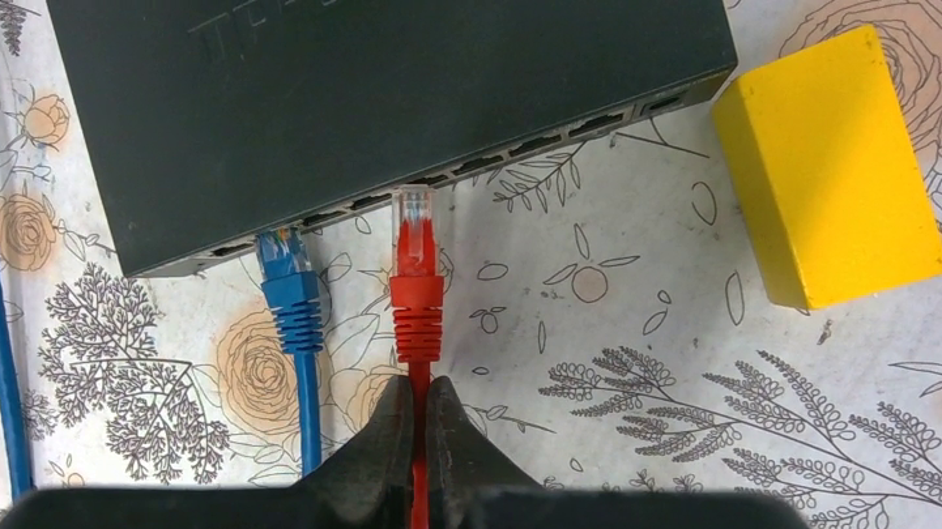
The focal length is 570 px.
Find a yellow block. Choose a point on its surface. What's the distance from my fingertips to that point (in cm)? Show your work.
Where the fingertips would meet: pixel (421, 389), depth ≈ 14.9 cm
Yellow block: pixel (809, 123), depth ≈ 11.0 cm
Ahead = object depth - fingertip depth = 11.0 - 14.9 = -3.9 cm
Right of the fingertips ≈ 7.6 cm
Down from the fingertips ≈ -5.7 cm
Total distance = √(ahead² + right² + down²) = √((-3.9)² + 7.6² + (-5.7)²) = 10.3 cm
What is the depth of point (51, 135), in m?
0.19
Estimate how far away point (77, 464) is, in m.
0.20
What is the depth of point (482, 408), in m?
0.16
